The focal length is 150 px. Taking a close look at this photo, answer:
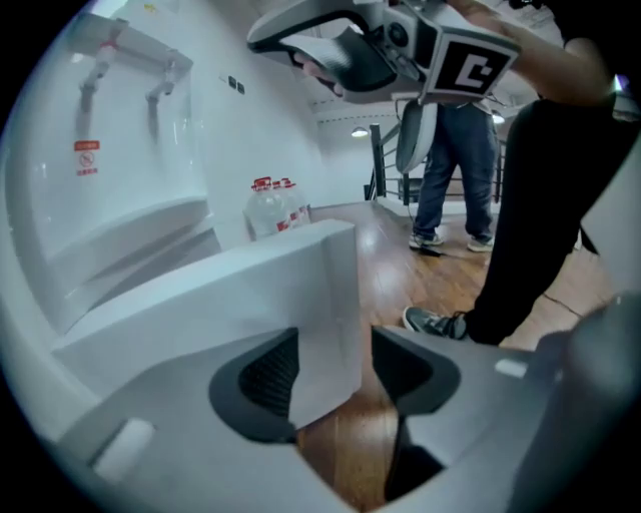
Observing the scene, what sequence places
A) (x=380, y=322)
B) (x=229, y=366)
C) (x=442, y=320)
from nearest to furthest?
(x=229, y=366) → (x=442, y=320) → (x=380, y=322)

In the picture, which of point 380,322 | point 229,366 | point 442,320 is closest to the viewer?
point 229,366

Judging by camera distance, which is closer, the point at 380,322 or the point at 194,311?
the point at 194,311

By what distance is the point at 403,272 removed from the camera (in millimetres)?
637

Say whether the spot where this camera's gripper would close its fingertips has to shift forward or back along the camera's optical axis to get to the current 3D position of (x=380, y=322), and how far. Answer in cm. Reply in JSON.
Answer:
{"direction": "forward", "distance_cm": 32.0}

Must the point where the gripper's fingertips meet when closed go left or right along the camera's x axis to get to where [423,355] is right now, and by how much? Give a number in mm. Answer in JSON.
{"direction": "right", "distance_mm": 41}

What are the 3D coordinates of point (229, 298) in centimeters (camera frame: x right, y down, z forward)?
(-6.1, 2.8, 8.5)

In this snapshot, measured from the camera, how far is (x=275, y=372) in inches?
3.02

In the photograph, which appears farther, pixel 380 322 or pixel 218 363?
pixel 380 322

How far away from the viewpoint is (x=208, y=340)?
8.1 centimetres

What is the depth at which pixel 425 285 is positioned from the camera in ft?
1.759

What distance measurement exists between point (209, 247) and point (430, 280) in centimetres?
74.1

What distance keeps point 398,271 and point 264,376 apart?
68.8 cm

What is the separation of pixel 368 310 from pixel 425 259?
461mm

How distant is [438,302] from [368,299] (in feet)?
0.841

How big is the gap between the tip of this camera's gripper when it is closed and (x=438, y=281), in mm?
634

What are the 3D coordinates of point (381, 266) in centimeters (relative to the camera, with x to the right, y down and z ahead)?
(27.0, 5.6, 70.7)

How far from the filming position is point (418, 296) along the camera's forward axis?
0.494 m

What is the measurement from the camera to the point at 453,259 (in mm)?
651

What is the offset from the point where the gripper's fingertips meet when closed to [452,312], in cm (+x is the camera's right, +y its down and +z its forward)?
(41.2, 13.9, 28.6)

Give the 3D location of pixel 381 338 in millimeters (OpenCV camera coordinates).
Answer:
(39, 58, 94)

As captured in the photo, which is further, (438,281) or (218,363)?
(438,281)

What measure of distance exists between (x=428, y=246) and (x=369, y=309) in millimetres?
567

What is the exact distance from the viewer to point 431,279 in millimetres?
562

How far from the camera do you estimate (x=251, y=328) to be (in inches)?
3.72

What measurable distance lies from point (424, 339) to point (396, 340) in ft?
0.059

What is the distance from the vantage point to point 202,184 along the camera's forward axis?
8.28 inches
